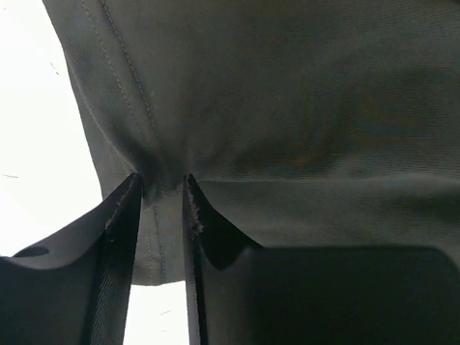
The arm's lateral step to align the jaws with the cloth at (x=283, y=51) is 1.7 inches right.
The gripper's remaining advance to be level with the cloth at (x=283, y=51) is 1.0 inches.
